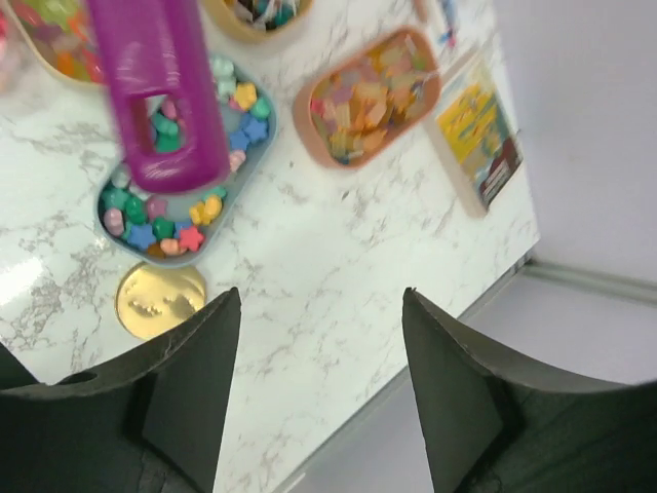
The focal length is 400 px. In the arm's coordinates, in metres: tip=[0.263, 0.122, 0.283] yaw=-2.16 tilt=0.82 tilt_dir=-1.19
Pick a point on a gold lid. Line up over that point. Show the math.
Gold lid: pixel (156, 300)
Going straight down, the gripper lands at: (172, 217)
Gap right in the picture ≈ -0.023 m
Gap up in the picture ≈ -0.078 m
Picture right, in the arm's axes = (cos(yaw), sin(yaw)) = (cos(-2.16), sin(-2.16)) = (-0.556, -0.831)
Picture up, in the arm's axes = (-sin(yaw), cos(yaw)) = (0.831, -0.556)
Move = gap right × picture right + gap up × picture up = -0.023 × (-0.556, -0.831) + (-0.078) × (0.831, -0.556) = (-0.052, 0.062) m
Goal = tip + move = (0.263, 0.122) + (-0.052, 0.062) = (0.211, 0.184) m
Distance to move = √((-0.052)² + 0.062²) = 0.081 m
Lined up already (within 0.02 m)? 0.081 ≥ 0.02, so no
